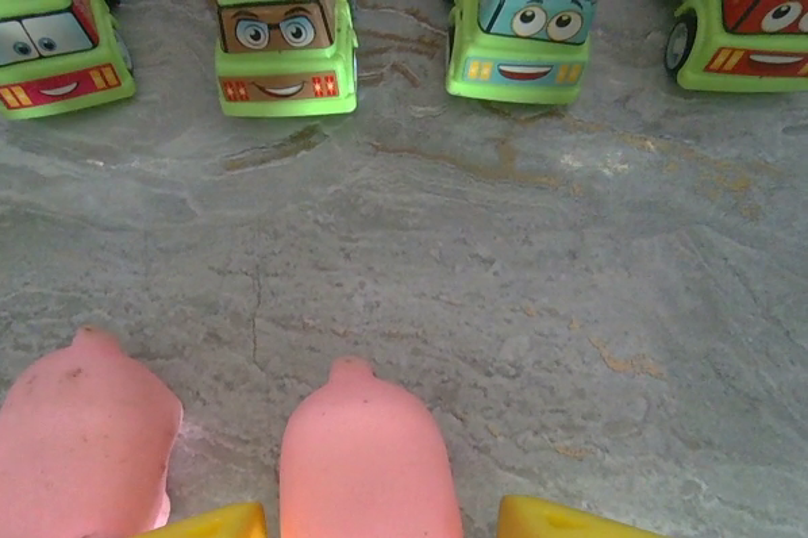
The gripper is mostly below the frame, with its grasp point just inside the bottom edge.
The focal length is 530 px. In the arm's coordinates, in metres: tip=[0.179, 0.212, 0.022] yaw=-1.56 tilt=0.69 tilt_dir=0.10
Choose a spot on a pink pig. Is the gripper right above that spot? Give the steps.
Pink pig: at (369, 488)
Spot straight below the gripper: (383, 524)
Error right in the image ≈ -0.001 m
Error up in the image ≈ 0.007 m
Image right, in the arm's axes = (cos(yaw), sin(yaw)) = (cos(-1.56), sin(-1.56)) = (0.011, -1.000)
Image up, in the arm's axes = (-sin(yaw), cos(yaw)) = (1.000, 0.011)
Move = error right × image right + error up × image up = -0.001 × (0.011, -1.000) + 0.007 × (1.000, 0.011) = (0.007, 0.001) m
Target = tip + move = (0.179, 0.212) + (0.007, 0.001) = (0.186, 0.213) m
Distance to move = √(0.007² + 0.001²) = 0.007 m
Lined up (within 0.02 m)? 0.007 < 0.02, so yes
